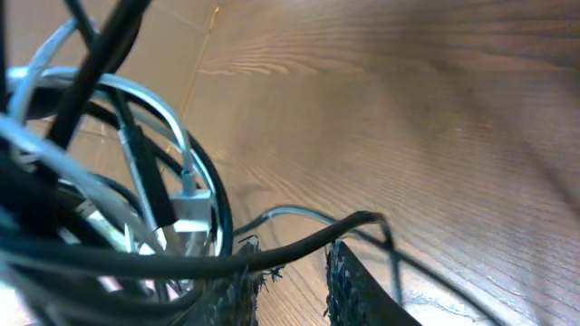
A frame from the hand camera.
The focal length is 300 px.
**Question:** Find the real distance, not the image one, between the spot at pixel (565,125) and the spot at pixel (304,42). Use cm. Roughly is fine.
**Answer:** 36 cm

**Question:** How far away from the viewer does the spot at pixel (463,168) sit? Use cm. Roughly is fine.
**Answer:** 24 cm

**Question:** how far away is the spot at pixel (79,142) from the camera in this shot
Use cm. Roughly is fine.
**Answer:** 79 cm

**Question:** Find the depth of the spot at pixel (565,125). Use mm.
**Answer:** 195 mm

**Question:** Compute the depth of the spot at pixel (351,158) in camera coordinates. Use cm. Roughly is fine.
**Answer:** 34 cm

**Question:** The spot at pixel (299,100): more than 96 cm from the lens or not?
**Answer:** nope

